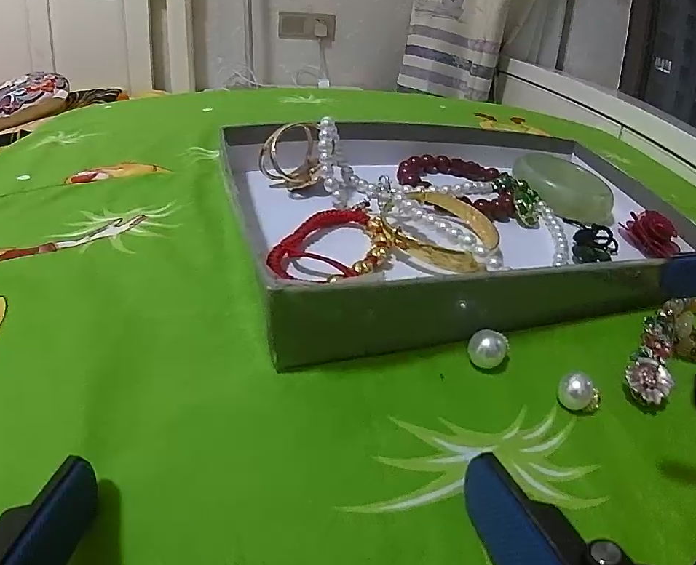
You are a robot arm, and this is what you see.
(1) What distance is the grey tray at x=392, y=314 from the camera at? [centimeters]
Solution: 14.2 cm.
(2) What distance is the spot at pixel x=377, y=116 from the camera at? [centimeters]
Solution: 43.1 cm.
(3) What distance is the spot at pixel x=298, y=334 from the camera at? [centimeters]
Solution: 13.5 cm.
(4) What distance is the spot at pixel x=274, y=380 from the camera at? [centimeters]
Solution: 14.0 cm.
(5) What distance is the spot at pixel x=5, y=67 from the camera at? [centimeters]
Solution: 100.1 cm.
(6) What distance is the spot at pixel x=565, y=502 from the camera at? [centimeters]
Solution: 11.1 cm.
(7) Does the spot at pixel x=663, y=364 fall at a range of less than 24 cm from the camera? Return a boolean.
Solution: True
